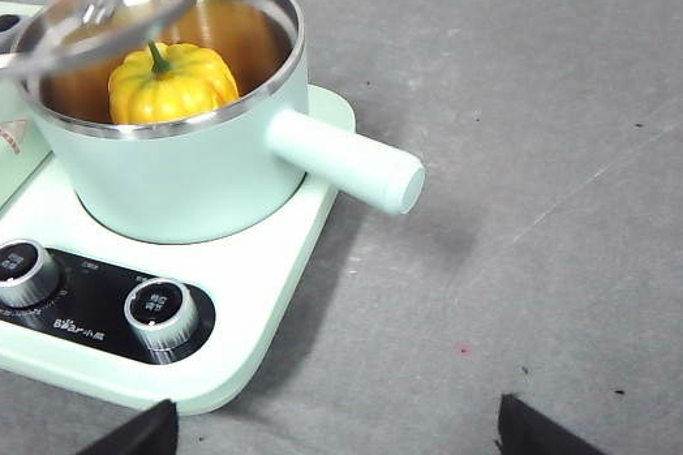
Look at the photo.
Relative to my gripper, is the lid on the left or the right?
left
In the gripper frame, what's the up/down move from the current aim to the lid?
up by 8.9 cm
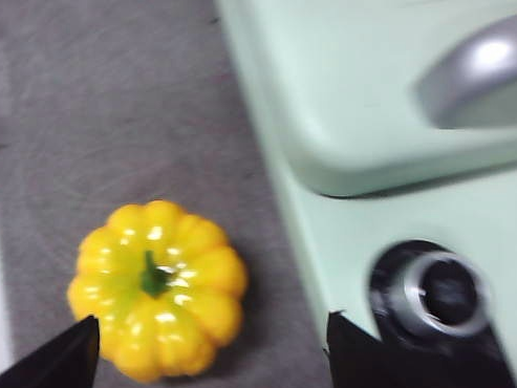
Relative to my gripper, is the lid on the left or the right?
right
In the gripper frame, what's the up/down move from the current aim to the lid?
up by 6.2 cm
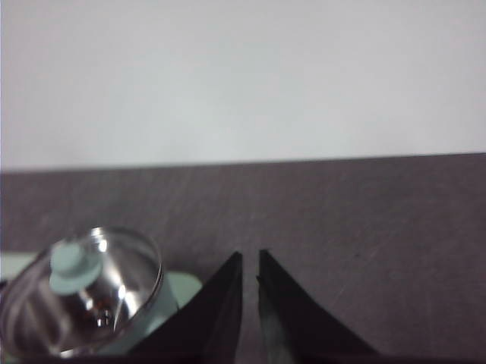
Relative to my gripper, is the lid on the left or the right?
left
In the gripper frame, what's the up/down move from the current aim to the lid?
down by 13.7 cm
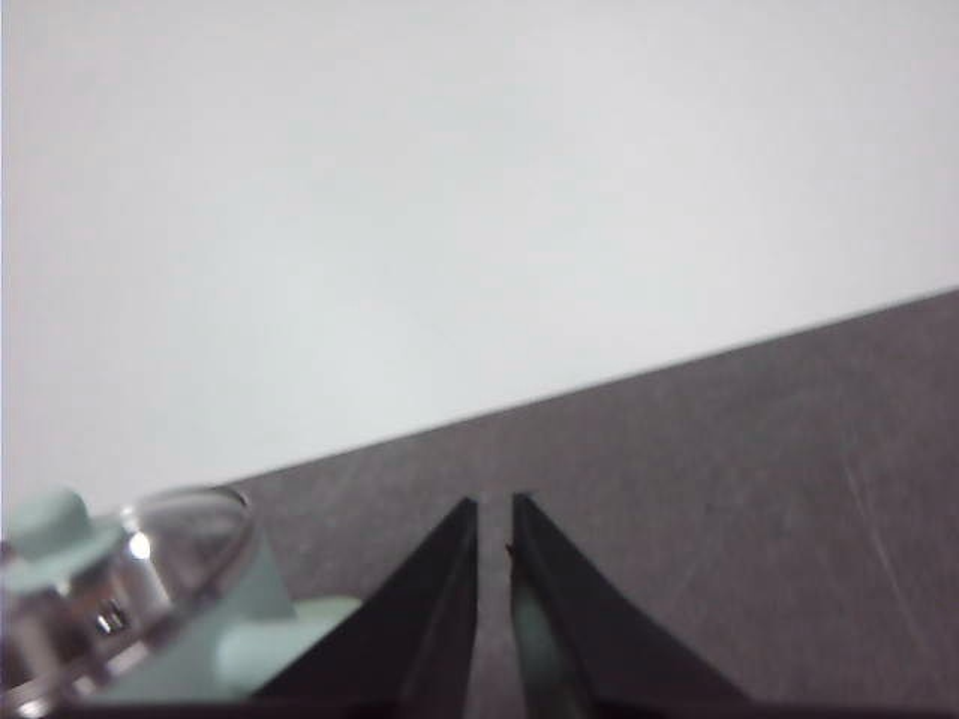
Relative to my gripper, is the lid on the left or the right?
left
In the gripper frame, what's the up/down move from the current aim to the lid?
down by 13.4 cm
